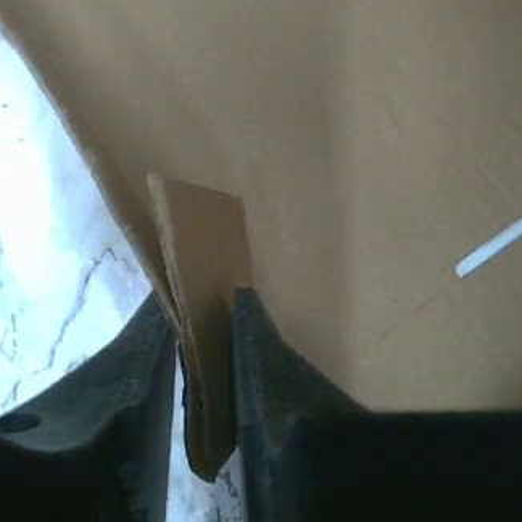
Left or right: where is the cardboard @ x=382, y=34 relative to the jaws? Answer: right
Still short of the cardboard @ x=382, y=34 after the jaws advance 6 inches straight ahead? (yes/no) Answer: no
